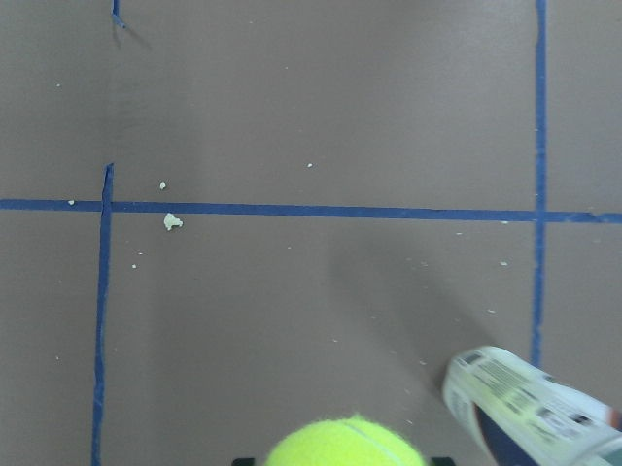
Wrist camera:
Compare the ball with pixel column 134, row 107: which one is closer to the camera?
the ball

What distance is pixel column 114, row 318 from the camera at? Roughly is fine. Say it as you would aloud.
sixteen inches

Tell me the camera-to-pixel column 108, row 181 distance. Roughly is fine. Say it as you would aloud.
sixteen inches

